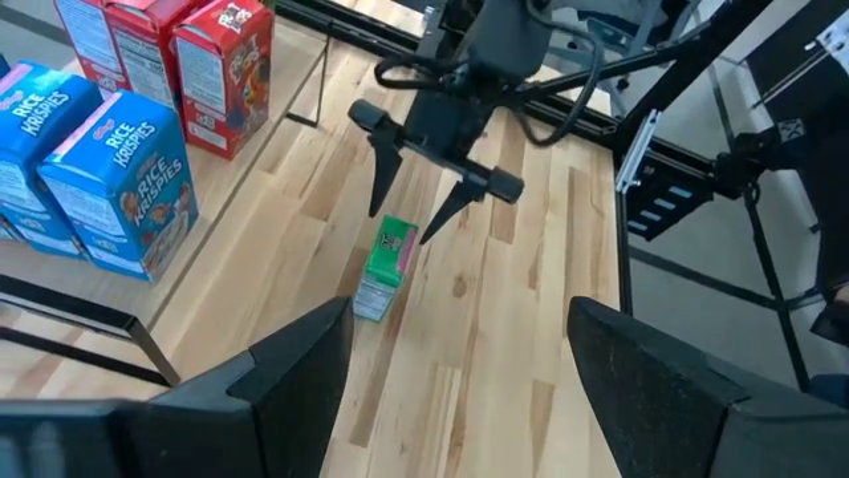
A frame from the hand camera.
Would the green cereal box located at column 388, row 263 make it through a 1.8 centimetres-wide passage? no
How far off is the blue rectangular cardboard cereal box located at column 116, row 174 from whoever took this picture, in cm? 24.0
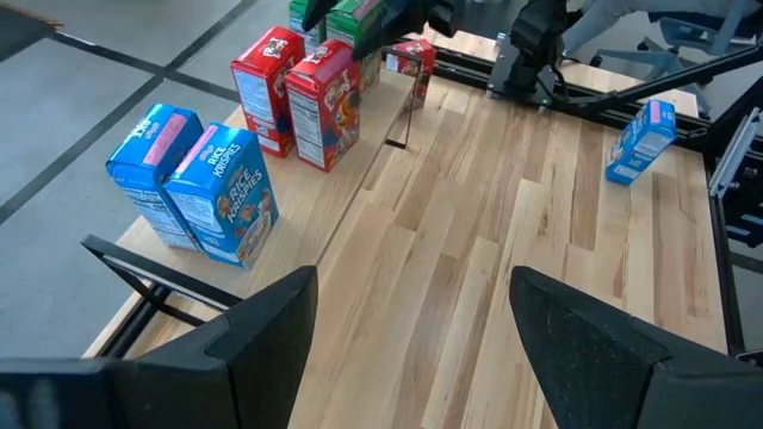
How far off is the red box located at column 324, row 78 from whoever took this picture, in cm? 36.0
